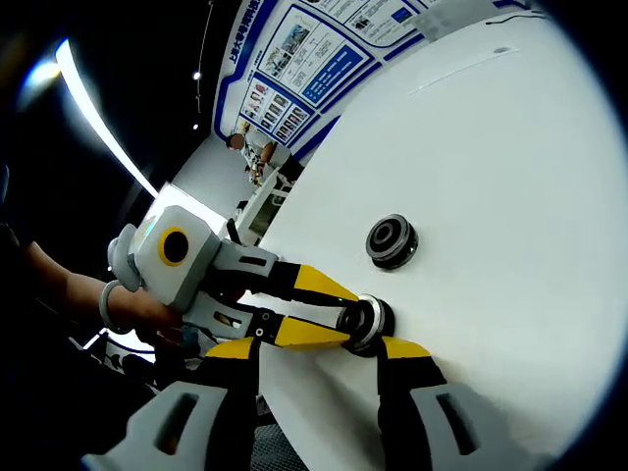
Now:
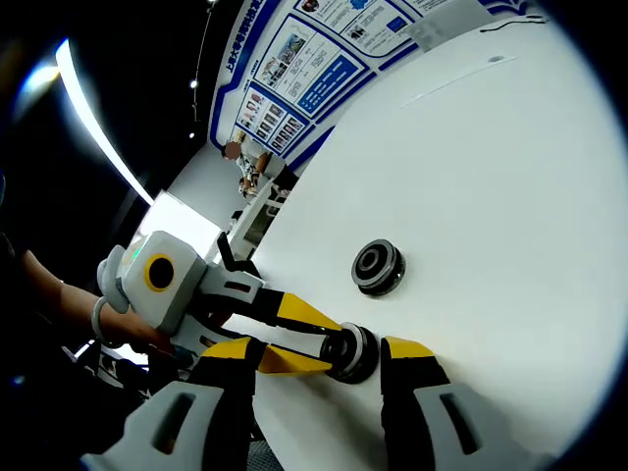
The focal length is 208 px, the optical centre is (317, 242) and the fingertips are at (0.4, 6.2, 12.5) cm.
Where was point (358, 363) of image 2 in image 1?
[375, 335]
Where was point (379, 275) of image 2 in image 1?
[392, 248]
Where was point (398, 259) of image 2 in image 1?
[412, 234]
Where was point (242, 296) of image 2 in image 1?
[258, 270]
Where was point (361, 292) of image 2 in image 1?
[375, 265]
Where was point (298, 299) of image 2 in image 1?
[315, 271]
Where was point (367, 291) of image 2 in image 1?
[381, 265]
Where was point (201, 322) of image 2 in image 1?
[215, 298]
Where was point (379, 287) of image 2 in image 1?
[392, 259]
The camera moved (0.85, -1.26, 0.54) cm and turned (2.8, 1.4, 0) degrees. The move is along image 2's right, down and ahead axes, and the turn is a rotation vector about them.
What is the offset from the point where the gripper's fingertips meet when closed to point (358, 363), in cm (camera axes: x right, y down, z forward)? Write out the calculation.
Same point in image 1: (375, 335)
Lens distortion: too large to triangulate
Depth by eye ≈ 11.1 cm
Right of the camera ≈ 2.5 cm
Down from the camera ≈ 7.4 cm
From the fingertips = (right, down, depth) - fingertips = (2.5, 7.4, 11.1) - (0.4, 6.2, 12.5) = (2.1, 1.2, -1.4) cm
Between the fingers? maybe
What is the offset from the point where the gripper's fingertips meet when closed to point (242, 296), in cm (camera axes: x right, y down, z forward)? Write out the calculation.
Same point in image 1: (258, 270)
Lens distortion: too large to triangulate
Depth by eye ≈ 15.0 cm
Right of the camera ≈ -5.8 cm
Down from the camera ≈ 4.2 cm
From the fingertips = (right, down, depth) - fingertips = (-5.8, 4.2, 15.0) - (0.4, 6.2, 12.5) = (-6.2, -2.0, 2.5) cm
Between the fingers? no
